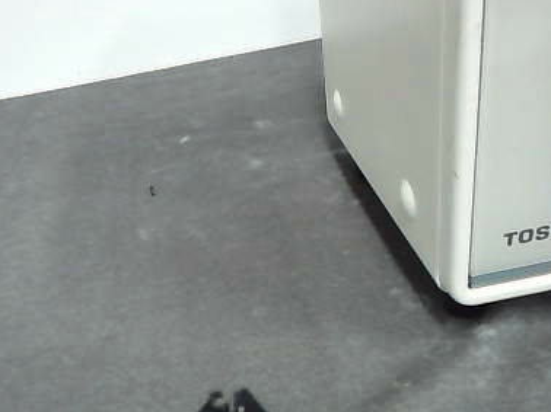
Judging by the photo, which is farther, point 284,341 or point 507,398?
point 284,341

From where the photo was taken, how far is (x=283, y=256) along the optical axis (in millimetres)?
373

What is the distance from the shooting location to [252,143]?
20.21 inches

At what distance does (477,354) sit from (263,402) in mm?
95

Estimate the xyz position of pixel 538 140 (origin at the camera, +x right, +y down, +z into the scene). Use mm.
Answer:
(94, -23, 246)

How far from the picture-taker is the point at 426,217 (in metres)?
0.28

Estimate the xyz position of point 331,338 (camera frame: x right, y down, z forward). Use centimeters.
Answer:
(2.6, 6.2, 30.9)

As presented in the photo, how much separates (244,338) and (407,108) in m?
0.13

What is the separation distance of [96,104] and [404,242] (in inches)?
15.04

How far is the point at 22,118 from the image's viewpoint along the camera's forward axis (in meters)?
0.63

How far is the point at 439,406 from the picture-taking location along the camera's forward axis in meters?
0.27

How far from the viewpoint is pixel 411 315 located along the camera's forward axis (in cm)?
31.6

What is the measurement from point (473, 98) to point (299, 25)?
504mm

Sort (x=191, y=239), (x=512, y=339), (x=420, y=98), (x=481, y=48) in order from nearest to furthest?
(x=481, y=48), (x=420, y=98), (x=512, y=339), (x=191, y=239)

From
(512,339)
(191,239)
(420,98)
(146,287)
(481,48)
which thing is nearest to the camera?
(481,48)

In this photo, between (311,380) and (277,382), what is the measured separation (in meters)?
0.01

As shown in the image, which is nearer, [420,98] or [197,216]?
[420,98]

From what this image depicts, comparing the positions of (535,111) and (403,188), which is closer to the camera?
(535,111)

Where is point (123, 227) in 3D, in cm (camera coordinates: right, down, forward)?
(-9.9, 1.4, 42.4)

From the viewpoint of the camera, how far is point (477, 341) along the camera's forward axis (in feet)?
0.97

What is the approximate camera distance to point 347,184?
0.44m

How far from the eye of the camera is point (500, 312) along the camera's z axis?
31.0cm

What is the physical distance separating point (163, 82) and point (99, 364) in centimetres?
41.2
